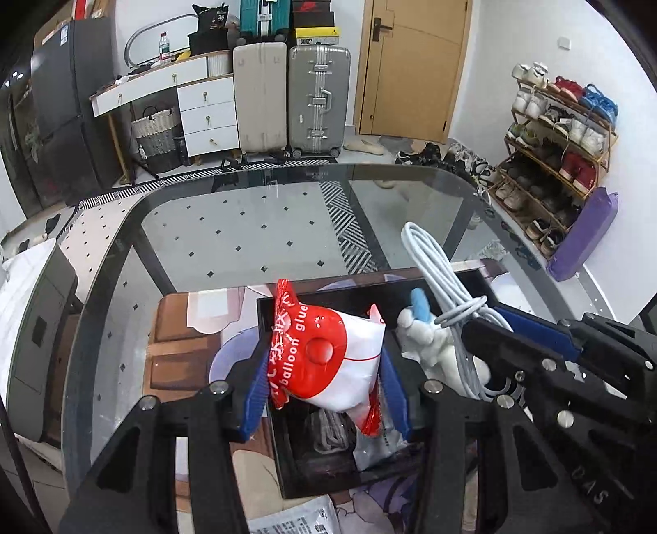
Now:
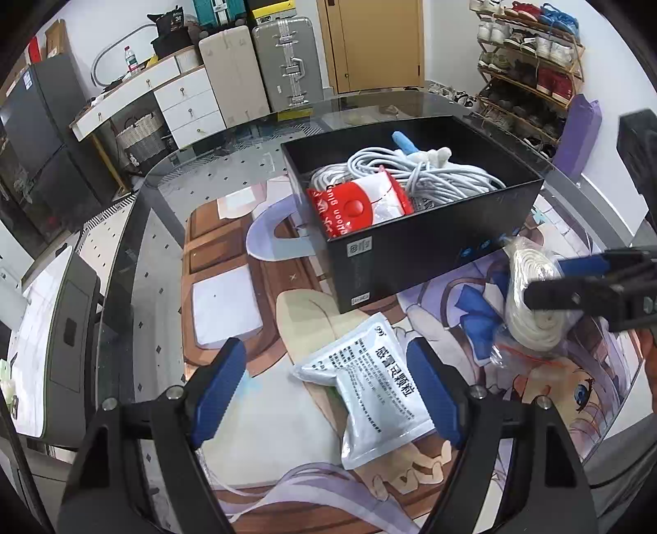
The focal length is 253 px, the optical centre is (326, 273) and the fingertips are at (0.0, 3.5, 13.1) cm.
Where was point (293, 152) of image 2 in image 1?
[266, 306]
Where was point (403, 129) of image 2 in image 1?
[424, 285]
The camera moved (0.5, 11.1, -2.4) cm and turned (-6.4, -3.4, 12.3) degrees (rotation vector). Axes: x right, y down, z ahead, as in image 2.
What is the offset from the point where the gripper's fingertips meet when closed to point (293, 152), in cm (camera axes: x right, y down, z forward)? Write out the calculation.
Match in image 1: (266, 306)
Lens distortion: too large to triangulate
Depth by eye ≈ 18.6 cm
Right of the camera ≈ -2.7 cm
Down from the camera ≈ -9.8 cm
Offset = (right, down, depth) - fingertips = (-2.7, -9.8, 18.6) - (0.0, 3.5, 13.1) = (-2.7, -13.3, 5.5) cm
Would the fingertips close on that exact spot? no
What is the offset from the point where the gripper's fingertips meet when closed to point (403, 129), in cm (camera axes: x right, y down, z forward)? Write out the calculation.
Match in image 1: (424, 285)
Lens distortion: too large to triangulate
Depth by eye ≈ 19.8 cm
Right of the camera ≈ 7.1 cm
Down from the camera ≈ -13.2 cm
Offset = (right, down, depth) - fingertips = (7.1, -13.2, 19.8) - (0.0, 3.5, 13.1) = (7.1, -16.7, 6.7) cm
Would the fingertips close on that exact spot? no
